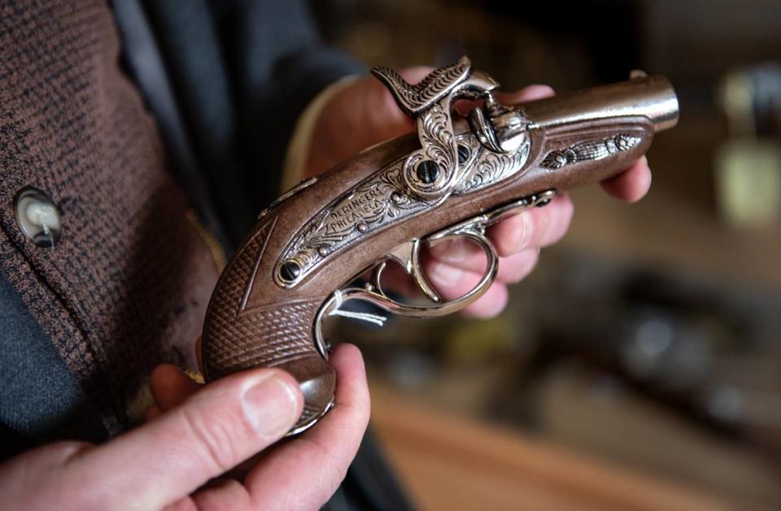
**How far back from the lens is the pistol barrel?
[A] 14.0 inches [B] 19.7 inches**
[A]

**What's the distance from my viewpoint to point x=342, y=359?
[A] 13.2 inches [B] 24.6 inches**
[A]

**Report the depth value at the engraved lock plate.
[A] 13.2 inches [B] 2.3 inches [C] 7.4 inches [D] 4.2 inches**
[A]

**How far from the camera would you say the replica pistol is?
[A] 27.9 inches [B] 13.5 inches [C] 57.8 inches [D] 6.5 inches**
[B]

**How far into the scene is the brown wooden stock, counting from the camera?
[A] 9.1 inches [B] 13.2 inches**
[B]

